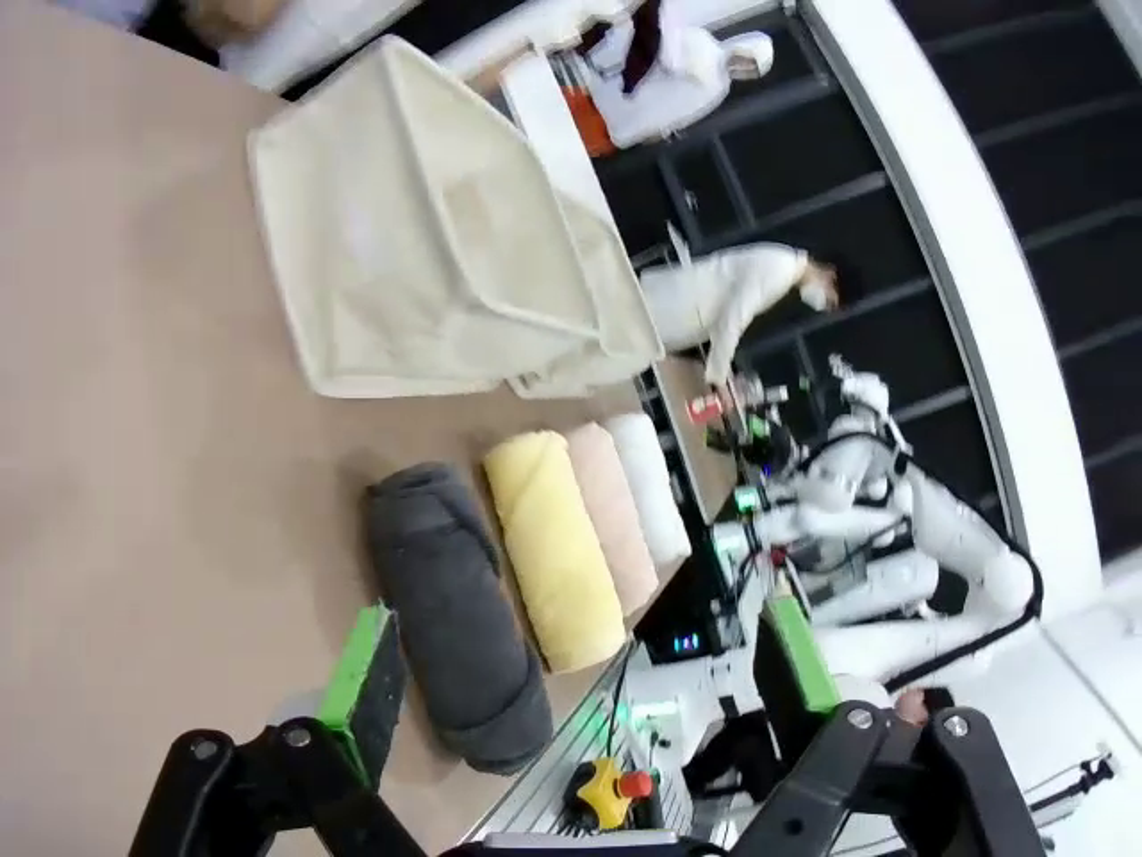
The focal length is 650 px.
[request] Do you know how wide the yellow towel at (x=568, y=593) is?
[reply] 7.6 cm or so.
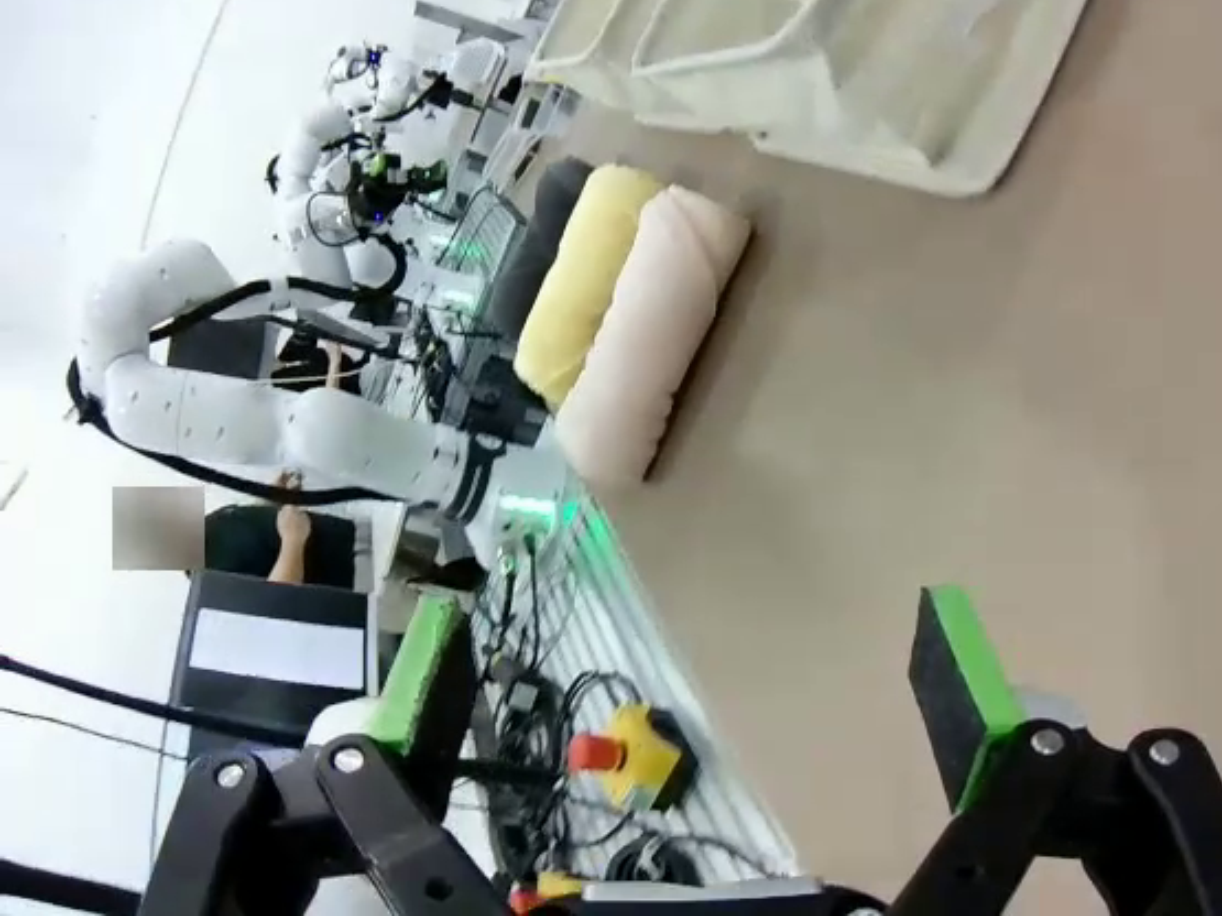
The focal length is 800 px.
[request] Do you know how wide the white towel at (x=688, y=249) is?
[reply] 6.6 cm or so.
